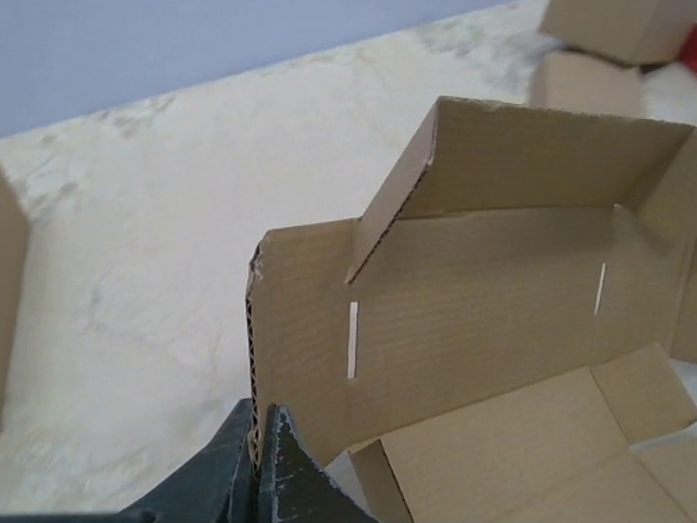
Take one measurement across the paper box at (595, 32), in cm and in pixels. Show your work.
True size ~ 13.4 cm
Edges: (545, 32), (688, 32)
Size in pixels = 688 - 545 = 143 px
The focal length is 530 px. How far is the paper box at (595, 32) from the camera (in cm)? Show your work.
Depth = focal length * true size / size in pixels = 530 * 13.4 / 143 = 49.7 cm
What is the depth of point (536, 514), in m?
0.228
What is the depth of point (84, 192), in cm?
42.9
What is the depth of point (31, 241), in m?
0.396
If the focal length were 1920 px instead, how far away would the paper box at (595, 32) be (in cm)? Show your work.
Depth = focal length * true size / size in pixels = 1920 * 13.4 / 143 = 179.9 cm
